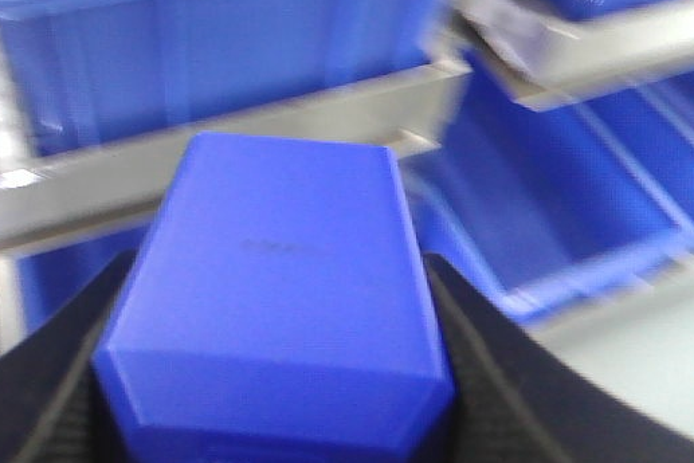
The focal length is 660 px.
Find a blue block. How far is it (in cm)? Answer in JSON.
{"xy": [283, 224], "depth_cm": 10.7}
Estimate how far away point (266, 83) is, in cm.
52.9
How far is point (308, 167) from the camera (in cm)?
12.4
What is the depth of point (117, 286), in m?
0.099
